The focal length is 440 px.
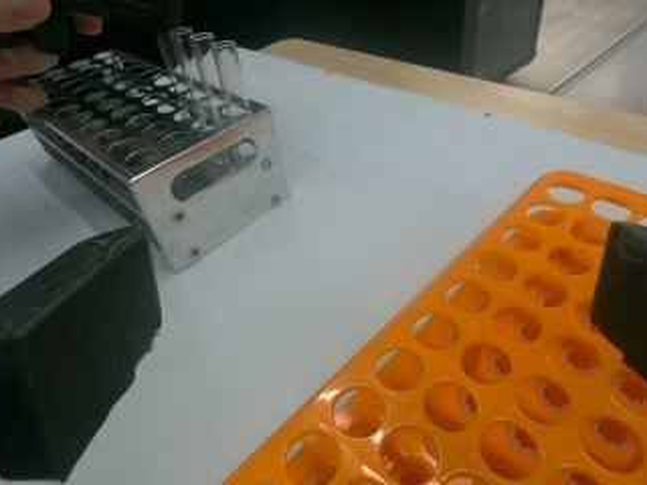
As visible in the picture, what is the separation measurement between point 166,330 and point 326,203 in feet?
0.458

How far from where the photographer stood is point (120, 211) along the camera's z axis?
31.6cm

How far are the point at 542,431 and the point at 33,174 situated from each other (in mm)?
456

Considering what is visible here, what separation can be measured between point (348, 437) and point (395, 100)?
0.357 meters

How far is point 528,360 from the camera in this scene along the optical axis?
0.157 meters

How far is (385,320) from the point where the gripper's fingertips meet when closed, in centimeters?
13.5

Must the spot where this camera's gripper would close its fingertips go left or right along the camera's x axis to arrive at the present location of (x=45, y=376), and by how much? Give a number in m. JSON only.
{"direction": "left", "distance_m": 0.051}

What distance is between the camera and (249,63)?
0.556 meters

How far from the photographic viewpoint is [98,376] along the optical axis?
7.0 cm

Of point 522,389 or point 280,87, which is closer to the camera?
point 522,389

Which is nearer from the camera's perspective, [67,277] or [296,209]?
[67,277]

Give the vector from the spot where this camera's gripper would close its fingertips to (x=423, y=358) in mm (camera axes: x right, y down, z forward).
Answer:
(24, 37, 52)

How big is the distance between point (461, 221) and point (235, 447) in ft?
0.628

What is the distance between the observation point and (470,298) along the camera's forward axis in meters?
0.186

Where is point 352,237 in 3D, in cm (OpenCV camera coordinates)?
(2.0, -0.3, 29.2)

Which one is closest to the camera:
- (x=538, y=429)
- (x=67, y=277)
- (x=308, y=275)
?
(x=67, y=277)

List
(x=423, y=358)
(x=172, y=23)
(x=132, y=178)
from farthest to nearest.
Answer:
1. (x=172, y=23)
2. (x=132, y=178)
3. (x=423, y=358)

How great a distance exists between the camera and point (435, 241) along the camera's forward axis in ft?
0.915

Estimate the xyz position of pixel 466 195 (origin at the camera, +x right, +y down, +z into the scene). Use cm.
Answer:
(10.2, -3.4, 30.8)

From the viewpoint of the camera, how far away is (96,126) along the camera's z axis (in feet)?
0.977

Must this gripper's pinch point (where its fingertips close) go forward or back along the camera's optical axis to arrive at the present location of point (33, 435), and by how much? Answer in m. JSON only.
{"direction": "back", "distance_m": 0.053}

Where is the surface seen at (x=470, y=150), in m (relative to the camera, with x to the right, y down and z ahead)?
(0.118, -0.074, 0.348)

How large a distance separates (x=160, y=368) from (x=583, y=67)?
7.584 ft

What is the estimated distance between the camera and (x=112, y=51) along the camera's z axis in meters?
0.422

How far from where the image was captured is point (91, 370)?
0.068m

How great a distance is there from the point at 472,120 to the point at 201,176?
24.2 centimetres

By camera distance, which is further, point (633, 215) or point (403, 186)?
point (403, 186)
